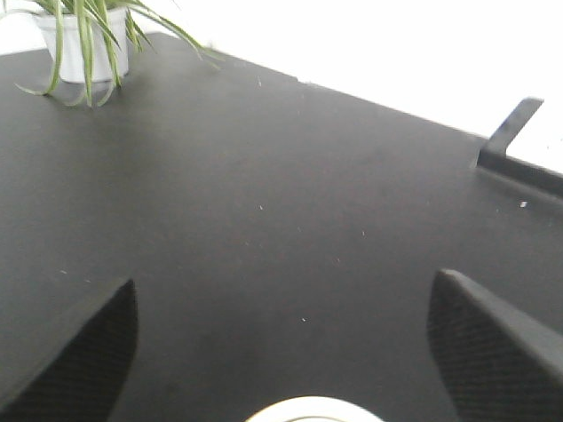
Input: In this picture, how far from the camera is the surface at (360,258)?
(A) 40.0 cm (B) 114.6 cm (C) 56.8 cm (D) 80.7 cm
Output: A
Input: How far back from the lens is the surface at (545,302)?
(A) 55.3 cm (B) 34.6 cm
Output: B
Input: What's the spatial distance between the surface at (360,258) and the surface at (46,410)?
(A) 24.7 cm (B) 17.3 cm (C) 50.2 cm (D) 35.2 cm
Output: D
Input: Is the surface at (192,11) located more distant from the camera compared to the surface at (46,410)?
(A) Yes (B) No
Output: A
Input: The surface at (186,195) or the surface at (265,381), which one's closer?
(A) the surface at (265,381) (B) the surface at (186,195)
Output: A
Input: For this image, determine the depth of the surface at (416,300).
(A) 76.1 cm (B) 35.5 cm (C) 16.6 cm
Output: B
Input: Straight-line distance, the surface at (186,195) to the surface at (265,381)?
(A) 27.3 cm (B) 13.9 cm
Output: A
